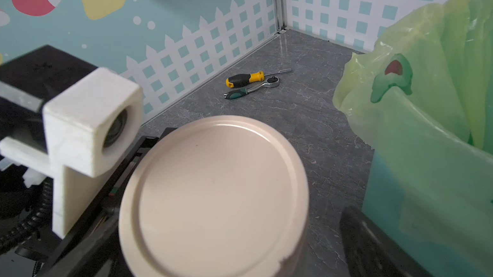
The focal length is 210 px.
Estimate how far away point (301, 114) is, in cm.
49.3
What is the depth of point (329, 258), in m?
0.304
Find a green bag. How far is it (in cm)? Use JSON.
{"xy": [438, 97], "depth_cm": 17.0}
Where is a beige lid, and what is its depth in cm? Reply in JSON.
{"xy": [213, 214], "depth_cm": 8.7}
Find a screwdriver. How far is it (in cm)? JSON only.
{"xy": [239, 80], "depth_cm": 59.9}
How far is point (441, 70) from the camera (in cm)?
17.2
